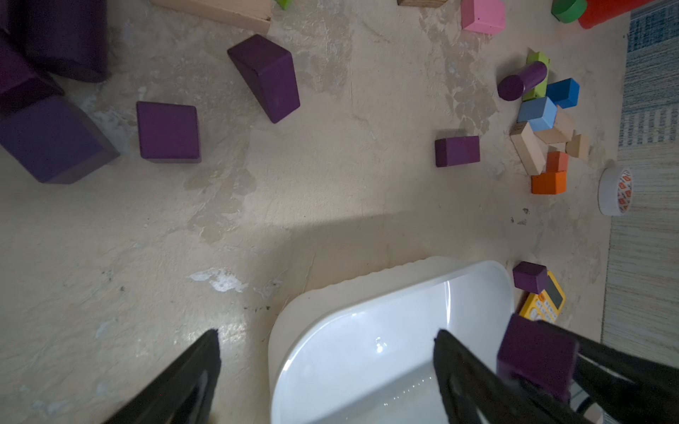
**Identify whichever of the spot at pixel column 568, row 212 and the purple wedge located at column 269, row 77 lies farther from the camera.**
The spot at pixel column 568, row 212 is farther.

**How much deeper does the small purple cube located at column 529, row 276 sit in the image than the spot at pixel column 232, row 263 (mm)? Roughly is fine.**
The gap is 152 mm.

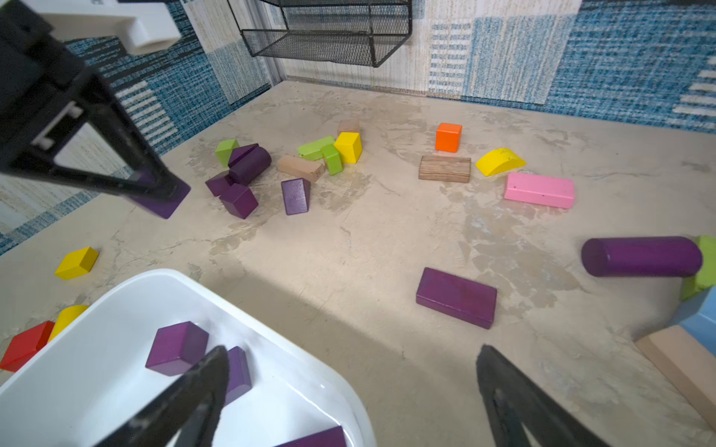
**Identify whichever of the wedge located at column 295, row 195 and the tabletop located at column 387, row 240 lies farther from the camera.**
The wedge is farther.

**How much deeper does the spot at pixel column 273, row 102 sit in the image than the cylinder located at column 641, row 256 (mm)? Roughly is fine.**
The gap is 378 mm.

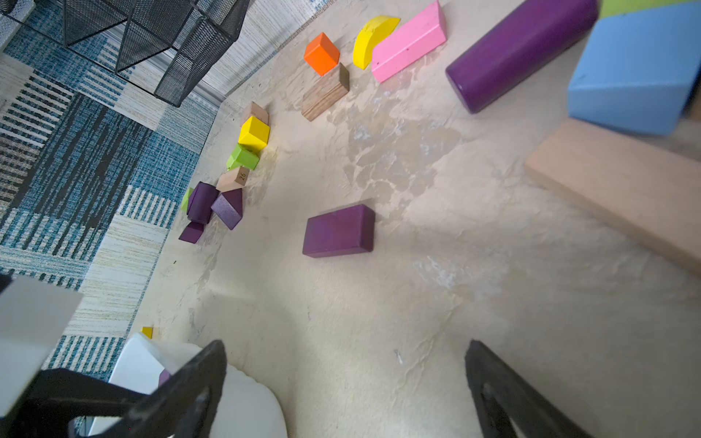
**Identify whichever of the spot at pixel column 306, row 365 and the cylinder located at column 520, row 53 lies farther from the camera.**
The spot at pixel column 306, row 365 is farther.

**How much deeper does the spot at pixel column 445, row 21 sit in the image than the spot at pixel column 357, row 225 (mm)? Roughly is fine.**
The gap is 26 mm.

